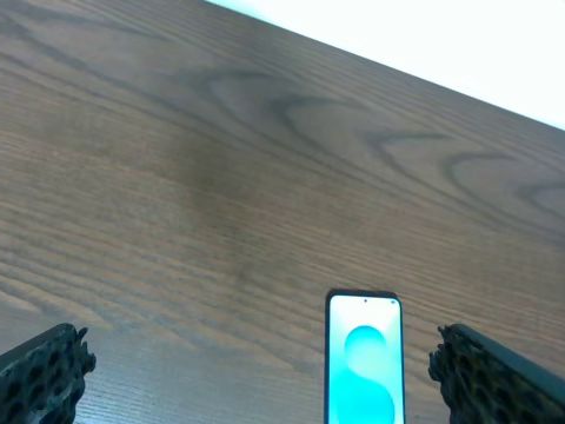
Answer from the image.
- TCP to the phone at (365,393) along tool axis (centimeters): 16.7
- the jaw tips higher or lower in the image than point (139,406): higher
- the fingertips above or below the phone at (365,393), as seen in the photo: above
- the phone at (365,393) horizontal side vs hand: right
